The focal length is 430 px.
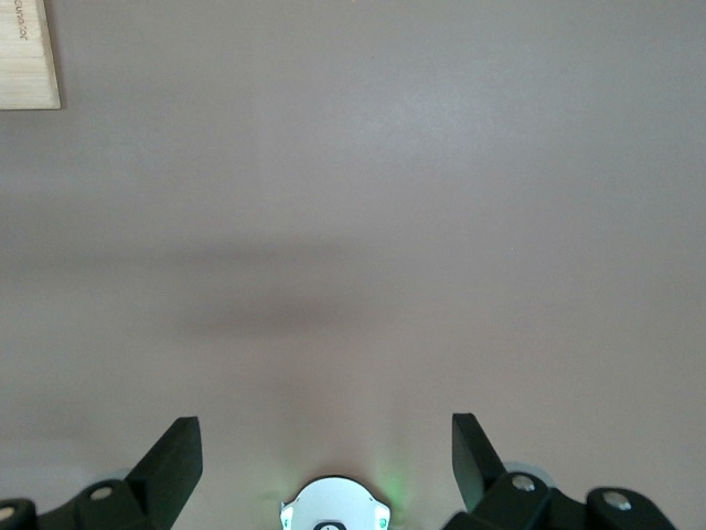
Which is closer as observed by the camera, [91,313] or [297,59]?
[297,59]

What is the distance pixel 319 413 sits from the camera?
705 mm

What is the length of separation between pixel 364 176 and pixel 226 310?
0.976 feet

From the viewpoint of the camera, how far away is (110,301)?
0.669 metres

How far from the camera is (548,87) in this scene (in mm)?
585

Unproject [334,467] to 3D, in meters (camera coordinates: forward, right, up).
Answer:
(0.728, -0.036, -0.344)

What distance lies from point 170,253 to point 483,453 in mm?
622

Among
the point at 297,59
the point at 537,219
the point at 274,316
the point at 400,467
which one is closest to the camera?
the point at 297,59

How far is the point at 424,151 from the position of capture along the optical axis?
23.92 inches

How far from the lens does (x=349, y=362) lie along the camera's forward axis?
0.683 m

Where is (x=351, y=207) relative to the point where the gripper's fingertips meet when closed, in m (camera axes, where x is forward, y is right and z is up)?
(0.464, 0.004, 0.147)

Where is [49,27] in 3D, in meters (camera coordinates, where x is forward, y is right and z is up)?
(0.579, -0.419, 0.328)

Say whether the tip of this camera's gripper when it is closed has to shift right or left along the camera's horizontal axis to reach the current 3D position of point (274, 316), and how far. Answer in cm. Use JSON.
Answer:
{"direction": "left", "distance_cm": 11.7}

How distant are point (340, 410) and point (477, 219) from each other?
37.5 cm

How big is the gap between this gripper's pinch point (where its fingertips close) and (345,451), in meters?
0.610

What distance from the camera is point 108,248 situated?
0.650 metres

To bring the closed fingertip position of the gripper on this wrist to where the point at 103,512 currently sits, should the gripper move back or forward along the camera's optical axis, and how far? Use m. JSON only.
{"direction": "back", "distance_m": 0.066}

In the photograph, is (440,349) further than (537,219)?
Yes

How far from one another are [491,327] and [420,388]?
0.490 feet

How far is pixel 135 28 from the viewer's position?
579mm

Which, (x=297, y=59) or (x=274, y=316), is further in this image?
(x=274, y=316)

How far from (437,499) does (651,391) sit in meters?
0.396

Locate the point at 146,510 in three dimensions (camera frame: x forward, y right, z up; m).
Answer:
(0.115, -0.057, -0.066)

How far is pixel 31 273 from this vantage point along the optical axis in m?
0.661

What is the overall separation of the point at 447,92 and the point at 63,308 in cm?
67.2

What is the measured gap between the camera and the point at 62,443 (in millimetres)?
729

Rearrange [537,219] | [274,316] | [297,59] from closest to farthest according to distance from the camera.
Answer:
[297,59] → [537,219] → [274,316]
